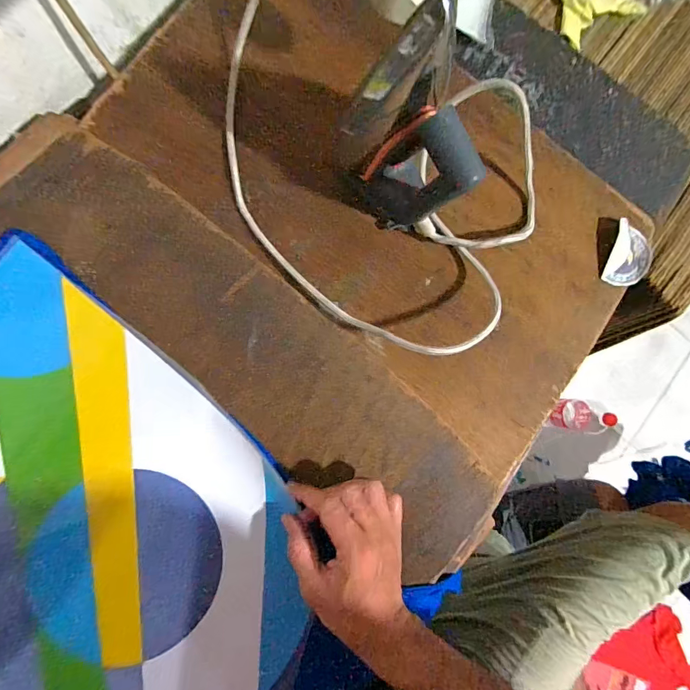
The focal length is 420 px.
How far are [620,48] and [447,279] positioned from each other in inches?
14.43

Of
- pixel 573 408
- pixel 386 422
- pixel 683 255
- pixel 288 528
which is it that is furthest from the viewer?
pixel 573 408

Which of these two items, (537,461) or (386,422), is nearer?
(386,422)

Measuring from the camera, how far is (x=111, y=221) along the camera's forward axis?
1.401ft

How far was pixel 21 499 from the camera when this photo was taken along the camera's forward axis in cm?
40.2

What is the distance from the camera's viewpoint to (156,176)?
0.437m

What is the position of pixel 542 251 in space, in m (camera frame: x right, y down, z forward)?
(0.220, -0.104, 0.457)

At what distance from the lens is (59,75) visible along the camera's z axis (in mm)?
459

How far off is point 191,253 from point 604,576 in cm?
67.4

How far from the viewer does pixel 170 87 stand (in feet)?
1.473

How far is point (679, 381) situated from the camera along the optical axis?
4.278 ft

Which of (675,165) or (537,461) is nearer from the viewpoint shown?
(675,165)

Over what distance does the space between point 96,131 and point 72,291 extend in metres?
0.171

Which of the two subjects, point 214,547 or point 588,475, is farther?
point 588,475

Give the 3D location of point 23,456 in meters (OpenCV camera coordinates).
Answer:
(-0.304, 0.106, 0.405)

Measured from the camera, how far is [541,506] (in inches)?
41.12

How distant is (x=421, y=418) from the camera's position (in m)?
0.430

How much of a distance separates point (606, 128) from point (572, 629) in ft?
2.101

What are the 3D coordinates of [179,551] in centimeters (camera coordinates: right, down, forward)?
(-15.5, 19.4, 39.7)

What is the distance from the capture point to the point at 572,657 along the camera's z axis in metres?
0.561

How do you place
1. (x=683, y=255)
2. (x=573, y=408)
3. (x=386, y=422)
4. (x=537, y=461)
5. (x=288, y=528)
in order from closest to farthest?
(x=288, y=528), (x=386, y=422), (x=683, y=255), (x=573, y=408), (x=537, y=461)

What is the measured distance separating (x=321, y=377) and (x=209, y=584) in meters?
0.221

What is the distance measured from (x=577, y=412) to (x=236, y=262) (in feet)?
3.420
